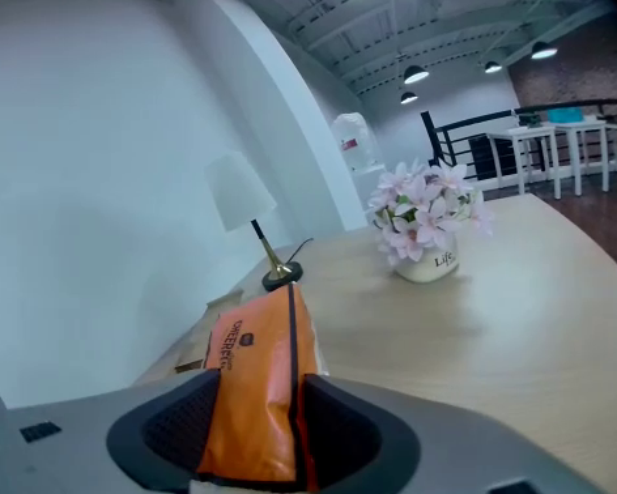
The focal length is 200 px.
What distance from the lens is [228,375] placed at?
9.1 cm

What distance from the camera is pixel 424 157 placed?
14.512 ft

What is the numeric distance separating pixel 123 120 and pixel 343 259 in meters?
0.859

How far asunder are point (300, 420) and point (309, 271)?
50.1cm

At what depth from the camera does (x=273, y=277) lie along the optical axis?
567mm

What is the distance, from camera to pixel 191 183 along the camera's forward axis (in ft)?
2.097

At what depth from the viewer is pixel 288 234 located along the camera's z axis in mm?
1071

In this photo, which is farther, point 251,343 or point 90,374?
point 90,374

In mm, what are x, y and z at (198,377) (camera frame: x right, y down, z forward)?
(-55, 68, 78)

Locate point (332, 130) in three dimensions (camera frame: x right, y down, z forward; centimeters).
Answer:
(21.5, -92.0, 150.4)

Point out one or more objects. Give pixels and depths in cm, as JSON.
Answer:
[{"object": "orange tissue pack", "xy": [255, 387], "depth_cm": 8.5}]

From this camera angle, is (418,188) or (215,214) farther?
(215,214)

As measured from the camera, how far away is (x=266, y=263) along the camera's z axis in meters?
0.799

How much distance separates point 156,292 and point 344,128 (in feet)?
5.336

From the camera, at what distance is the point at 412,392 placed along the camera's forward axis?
0.613 ft

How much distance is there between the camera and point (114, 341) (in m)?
0.320

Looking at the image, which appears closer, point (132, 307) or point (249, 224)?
point (132, 307)

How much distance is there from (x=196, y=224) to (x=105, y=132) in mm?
450
